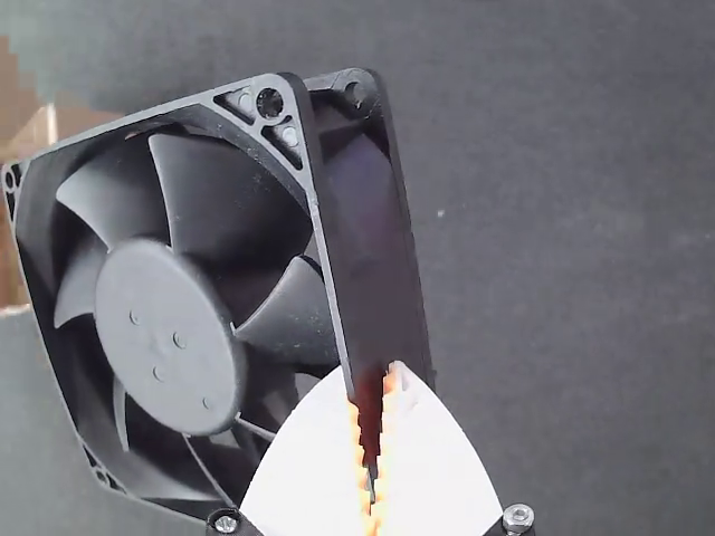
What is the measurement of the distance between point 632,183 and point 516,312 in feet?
0.330

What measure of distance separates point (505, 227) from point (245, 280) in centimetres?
20.6

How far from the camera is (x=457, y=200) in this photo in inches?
13.48

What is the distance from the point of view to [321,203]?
0.129 metres

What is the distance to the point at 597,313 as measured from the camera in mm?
325

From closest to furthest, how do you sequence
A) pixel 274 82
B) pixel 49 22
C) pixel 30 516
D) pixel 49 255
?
pixel 274 82, pixel 49 255, pixel 49 22, pixel 30 516

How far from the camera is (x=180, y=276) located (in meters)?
0.159

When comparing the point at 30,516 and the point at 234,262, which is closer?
the point at 234,262

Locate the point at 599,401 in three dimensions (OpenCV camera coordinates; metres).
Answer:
(0.135, 0.070, 0.328)

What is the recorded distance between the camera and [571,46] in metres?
0.315

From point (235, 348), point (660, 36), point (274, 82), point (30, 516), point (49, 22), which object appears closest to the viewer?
point (274, 82)

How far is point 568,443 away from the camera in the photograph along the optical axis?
1.100 feet

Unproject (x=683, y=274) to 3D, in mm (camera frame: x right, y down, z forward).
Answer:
(181, -4, 309)

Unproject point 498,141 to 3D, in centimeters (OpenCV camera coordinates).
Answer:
(7.5, -7.9, 33.3)

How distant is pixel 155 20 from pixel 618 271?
0.354 m

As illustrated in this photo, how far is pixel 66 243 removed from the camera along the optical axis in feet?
0.648

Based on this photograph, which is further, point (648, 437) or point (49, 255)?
point (648, 437)

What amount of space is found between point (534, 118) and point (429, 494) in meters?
0.269

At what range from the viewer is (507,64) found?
32.7cm

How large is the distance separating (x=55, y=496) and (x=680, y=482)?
0.508 metres

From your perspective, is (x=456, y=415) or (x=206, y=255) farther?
(x=456, y=415)

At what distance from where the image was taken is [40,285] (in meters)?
0.199

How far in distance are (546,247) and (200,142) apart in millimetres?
229
